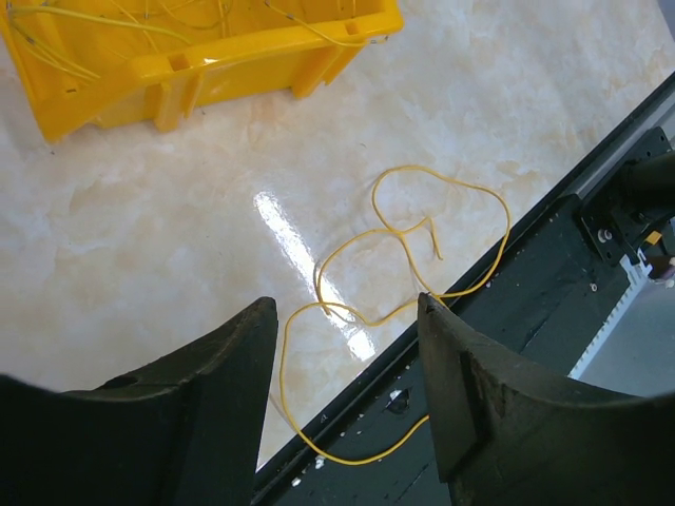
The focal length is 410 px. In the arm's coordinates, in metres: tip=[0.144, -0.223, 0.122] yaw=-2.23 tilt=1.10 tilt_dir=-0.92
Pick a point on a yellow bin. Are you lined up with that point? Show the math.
Yellow bin: at (254, 55)
Going straight down, the gripper lands at: (262, 312)
Gap right in the image ~ -0.030 m
Gap up in the image ~ 0.110 m
Image right, in the arm's axes = (cos(yaw), sin(yaw)) = (cos(-2.23), sin(-2.23)) = (-0.612, -0.790)
Image up, in the arm's axes = (-sin(yaw), cos(yaw)) = (0.790, -0.612)
Move = gap right * image right + gap up * image up = -0.030 * (-0.612, -0.790) + 0.110 * (0.790, -0.612) = (0.105, -0.044) m
Goal = tip + move = (0.144, -0.223) + (0.105, -0.044) = (0.249, -0.267) m
Length of the move = sqrt(0.105**2 + (-0.044)**2) = 0.114 m
Lined up (within 0.02 m)? 0.114 >= 0.02, so no
